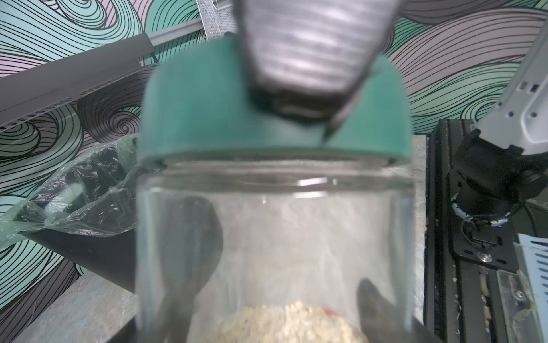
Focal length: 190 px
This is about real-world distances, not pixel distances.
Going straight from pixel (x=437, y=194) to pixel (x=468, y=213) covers 2.4 inches.
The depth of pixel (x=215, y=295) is 5.5 inches.
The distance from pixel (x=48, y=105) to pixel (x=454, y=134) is 34.2 inches.
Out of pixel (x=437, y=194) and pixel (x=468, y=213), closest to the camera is pixel (x=468, y=213).
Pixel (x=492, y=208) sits 11.9 inches from the camera.
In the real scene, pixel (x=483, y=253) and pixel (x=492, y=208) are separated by 2.8 inches, point to point.
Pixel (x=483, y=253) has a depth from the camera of 11.4 inches.
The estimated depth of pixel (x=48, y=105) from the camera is 13.1 inches.
